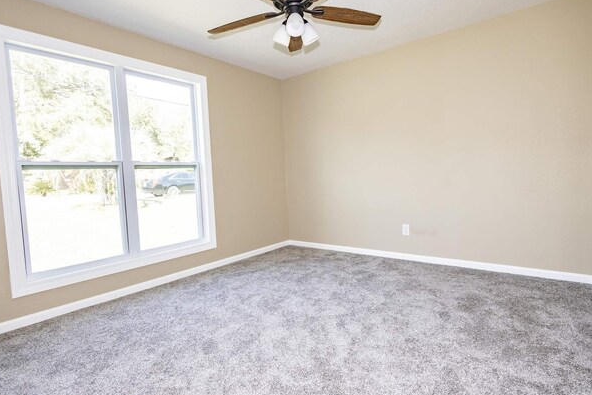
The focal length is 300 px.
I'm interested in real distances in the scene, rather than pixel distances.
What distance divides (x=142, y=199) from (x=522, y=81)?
156 inches

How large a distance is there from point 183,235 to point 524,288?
351 centimetres

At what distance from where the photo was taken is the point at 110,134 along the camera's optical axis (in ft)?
9.73

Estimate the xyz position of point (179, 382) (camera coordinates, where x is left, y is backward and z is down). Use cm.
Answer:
(63, -169, 101)

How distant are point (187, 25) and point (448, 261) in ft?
12.1

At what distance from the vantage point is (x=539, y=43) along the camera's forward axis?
8.88ft

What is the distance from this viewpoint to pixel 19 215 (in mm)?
2413

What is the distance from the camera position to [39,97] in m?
2.54

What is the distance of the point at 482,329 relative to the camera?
6.66ft

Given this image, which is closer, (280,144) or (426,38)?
(426,38)

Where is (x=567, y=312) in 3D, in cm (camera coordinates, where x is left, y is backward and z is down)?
(-199, -218, 84)

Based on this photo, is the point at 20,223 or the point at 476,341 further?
the point at 20,223

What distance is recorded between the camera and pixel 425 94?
134 inches

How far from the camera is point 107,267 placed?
9.49ft

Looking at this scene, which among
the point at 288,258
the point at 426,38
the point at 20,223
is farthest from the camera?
the point at 288,258

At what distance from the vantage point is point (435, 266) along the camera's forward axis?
3.38 metres

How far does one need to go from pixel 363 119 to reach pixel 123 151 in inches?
110

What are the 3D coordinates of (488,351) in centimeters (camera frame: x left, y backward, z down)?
(-115, -179, 92)

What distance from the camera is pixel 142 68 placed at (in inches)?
122

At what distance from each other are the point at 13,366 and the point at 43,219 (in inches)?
45.1

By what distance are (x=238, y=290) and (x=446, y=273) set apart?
214 centimetres

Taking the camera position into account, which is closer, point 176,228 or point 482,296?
point 482,296

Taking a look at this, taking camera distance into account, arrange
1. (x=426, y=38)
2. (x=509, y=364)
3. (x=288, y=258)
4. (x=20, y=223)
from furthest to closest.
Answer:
(x=288, y=258) → (x=426, y=38) → (x=20, y=223) → (x=509, y=364)
